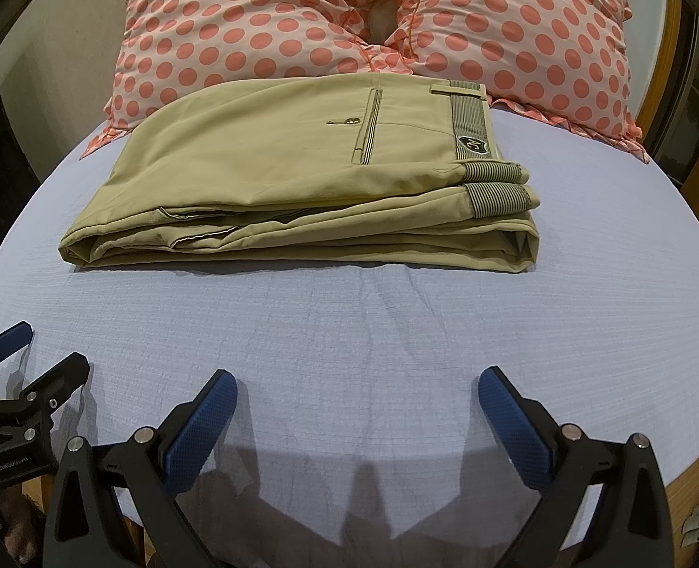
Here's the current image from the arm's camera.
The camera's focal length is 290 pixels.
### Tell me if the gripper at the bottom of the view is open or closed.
The gripper is open, with a wide gap between its two fingers.

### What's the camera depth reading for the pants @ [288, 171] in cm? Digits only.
16.2

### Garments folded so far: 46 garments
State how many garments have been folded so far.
46 garments

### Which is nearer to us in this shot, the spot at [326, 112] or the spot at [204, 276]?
spot at [204, 276]

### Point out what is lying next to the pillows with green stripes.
The pillows have coral polka dots rather than green stripes, and a folded khaki garment lies in front of them.

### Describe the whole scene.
A folded khaki garment with striped trim lies on a pale, bluish-white cloth surface. Behind it are pillows with a coral polka-dot pattern and ruffled edges. Dark gripper parts with blue pads reach in from the bottom and left of the view.

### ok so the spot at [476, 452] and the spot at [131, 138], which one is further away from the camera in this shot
spot at [131, 138]

